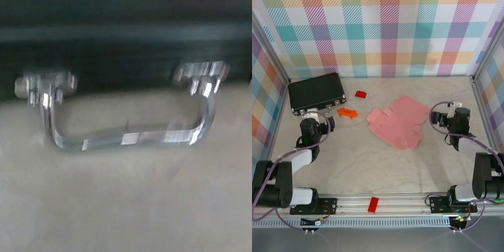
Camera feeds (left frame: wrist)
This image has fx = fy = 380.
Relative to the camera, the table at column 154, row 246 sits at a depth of 20.6 cm.
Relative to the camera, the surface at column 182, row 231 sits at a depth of 21.1 cm.
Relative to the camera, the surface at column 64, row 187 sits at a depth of 22.6 cm.
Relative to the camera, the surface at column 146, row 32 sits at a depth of 21.0 cm.
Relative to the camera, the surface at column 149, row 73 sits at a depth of 23.3 cm.
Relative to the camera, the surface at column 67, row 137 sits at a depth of 23.9 cm.
